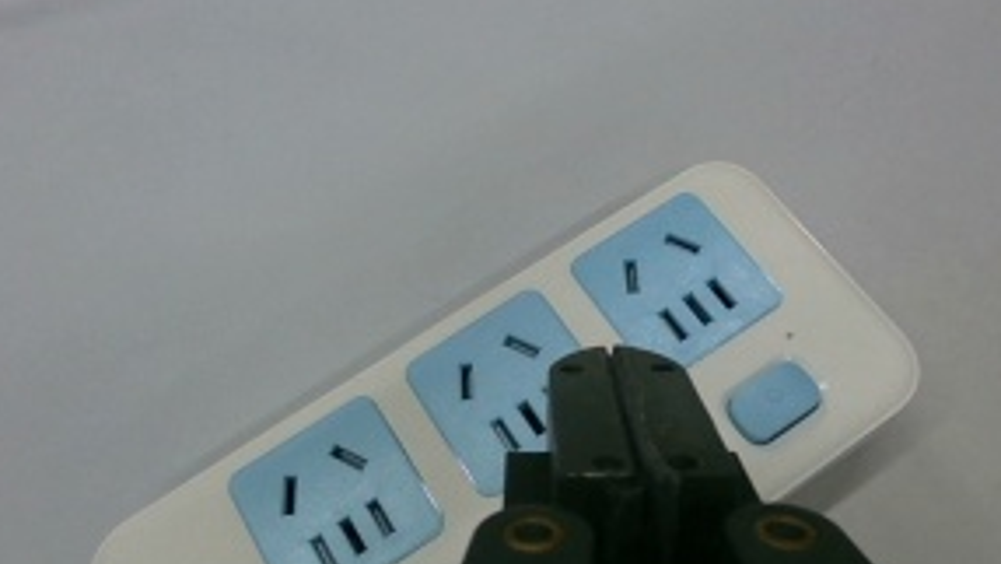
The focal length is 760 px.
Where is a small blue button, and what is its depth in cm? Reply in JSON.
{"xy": [778, 397], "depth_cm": 15.3}
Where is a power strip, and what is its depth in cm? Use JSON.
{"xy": [309, 537], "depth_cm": 14.9}
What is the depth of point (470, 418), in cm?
15.6
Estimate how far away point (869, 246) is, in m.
0.20
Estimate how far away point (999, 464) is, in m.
0.18
